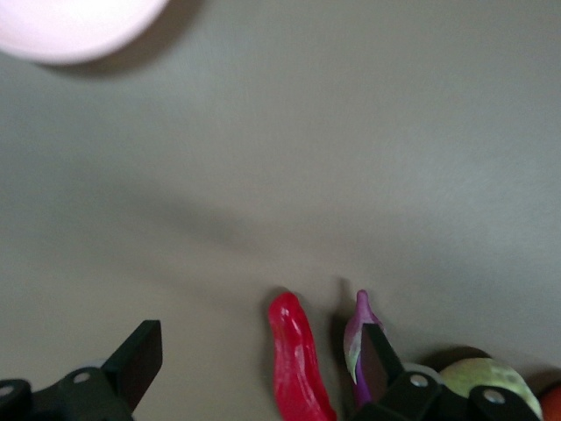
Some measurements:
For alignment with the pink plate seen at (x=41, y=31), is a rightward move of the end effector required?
no

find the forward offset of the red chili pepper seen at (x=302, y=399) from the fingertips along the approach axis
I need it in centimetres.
9.3 centimetres

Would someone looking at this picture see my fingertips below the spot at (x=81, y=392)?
no

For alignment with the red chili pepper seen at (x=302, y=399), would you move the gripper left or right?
right

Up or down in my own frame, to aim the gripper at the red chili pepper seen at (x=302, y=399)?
down

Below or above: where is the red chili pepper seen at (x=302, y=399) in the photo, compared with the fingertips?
below

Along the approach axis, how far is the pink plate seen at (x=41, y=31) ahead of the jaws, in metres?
0.090 metres

